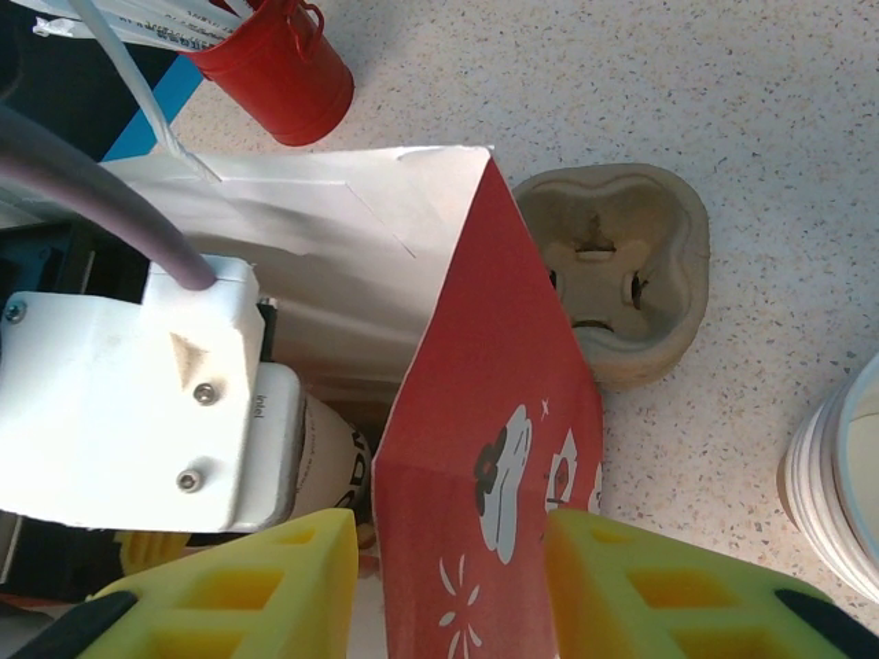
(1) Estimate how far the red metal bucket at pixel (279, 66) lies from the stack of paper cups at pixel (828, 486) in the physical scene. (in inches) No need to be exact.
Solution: 16 inches.
